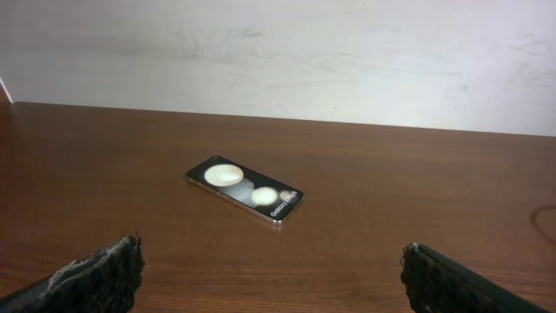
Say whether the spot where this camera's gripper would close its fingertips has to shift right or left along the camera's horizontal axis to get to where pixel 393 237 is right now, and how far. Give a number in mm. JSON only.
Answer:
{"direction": "right", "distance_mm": 141}

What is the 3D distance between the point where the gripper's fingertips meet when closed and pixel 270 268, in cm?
21.5

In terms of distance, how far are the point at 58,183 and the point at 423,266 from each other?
0.461 meters

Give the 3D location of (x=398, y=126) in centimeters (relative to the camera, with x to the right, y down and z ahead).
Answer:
(27.1, -6.9, 63.6)

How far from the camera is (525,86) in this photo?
589 mm

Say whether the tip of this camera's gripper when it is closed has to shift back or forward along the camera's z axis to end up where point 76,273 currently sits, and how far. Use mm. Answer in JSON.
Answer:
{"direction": "back", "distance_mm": 27}

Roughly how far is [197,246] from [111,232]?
0.102 m

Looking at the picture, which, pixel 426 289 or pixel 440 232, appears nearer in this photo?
pixel 426 289

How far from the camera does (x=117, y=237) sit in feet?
1.031

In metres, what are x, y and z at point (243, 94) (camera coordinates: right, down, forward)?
(-0.074, -0.132, 0.597)

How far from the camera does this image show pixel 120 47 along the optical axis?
0.544m

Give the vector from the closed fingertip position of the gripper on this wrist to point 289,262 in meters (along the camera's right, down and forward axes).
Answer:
(0.013, 0.079, 0.207)

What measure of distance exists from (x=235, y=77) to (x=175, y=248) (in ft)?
1.241

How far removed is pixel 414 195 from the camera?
0.419 metres

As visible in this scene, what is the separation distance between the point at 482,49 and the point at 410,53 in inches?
5.59

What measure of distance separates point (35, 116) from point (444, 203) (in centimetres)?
76.2

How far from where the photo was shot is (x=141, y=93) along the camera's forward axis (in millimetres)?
594

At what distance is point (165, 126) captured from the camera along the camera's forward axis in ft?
1.834

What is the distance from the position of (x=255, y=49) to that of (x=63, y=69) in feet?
1.285

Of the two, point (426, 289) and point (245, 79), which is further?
point (245, 79)

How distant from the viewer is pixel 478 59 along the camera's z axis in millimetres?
561

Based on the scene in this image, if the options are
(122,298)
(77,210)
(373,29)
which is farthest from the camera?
(373,29)

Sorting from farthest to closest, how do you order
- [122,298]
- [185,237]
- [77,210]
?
[77,210] → [185,237] → [122,298]

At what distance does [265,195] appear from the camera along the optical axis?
1.267 feet

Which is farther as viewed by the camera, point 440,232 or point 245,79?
point 245,79

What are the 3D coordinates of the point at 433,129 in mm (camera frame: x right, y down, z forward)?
(352, -63, 635)

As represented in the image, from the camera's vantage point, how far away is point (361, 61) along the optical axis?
0.563 metres
